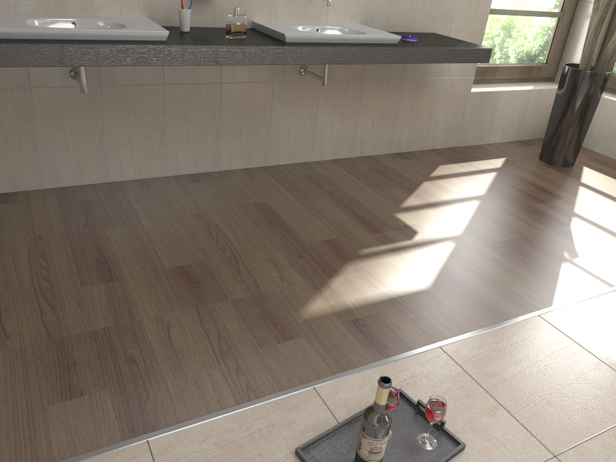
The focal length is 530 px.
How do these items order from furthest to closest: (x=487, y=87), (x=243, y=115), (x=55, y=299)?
1. (x=487, y=87)
2. (x=243, y=115)
3. (x=55, y=299)

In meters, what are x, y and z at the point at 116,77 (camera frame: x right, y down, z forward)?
(-0.92, -0.74, 2.57)

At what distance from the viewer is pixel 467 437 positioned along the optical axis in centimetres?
151

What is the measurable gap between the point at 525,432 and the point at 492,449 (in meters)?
0.14

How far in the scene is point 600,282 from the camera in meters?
2.35

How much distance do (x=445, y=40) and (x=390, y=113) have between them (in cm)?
58

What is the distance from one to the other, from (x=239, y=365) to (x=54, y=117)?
63.5 inches

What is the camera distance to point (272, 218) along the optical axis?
2.60 m

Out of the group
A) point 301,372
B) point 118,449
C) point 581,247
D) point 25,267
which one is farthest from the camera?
point 581,247

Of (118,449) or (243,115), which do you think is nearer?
(118,449)

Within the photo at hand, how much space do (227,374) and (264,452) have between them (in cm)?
31

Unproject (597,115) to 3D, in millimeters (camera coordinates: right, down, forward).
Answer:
(2189, -872, 4039)

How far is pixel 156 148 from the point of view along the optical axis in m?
2.83

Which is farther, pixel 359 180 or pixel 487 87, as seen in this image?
pixel 487 87

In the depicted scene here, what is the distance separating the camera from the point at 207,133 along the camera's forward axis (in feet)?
9.59

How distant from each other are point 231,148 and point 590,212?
6.79 feet

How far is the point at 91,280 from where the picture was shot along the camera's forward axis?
201cm

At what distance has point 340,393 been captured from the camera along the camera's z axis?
63.5 inches

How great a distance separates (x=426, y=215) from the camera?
2.80 meters

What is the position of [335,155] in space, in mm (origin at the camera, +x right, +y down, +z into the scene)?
(178, -482, 3402)

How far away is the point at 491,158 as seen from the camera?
372 cm

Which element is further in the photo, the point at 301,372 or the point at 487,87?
the point at 487,87

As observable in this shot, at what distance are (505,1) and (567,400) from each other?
300 cm
